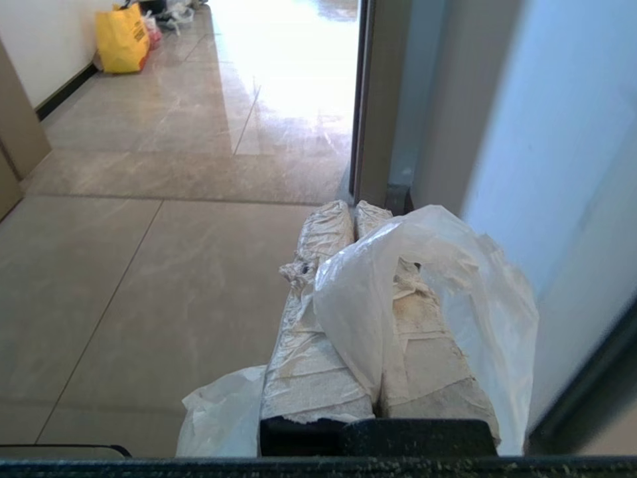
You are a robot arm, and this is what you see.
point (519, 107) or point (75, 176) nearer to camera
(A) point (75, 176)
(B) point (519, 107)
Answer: B
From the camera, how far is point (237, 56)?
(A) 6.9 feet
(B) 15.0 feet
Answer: A
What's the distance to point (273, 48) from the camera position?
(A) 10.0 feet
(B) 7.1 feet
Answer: B
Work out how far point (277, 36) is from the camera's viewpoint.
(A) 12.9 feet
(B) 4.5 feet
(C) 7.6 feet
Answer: C
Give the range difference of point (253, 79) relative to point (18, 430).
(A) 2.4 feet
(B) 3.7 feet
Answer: B
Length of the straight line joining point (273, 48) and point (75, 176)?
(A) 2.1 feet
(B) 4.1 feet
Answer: B
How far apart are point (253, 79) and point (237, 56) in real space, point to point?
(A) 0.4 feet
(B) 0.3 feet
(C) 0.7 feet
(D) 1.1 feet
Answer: D
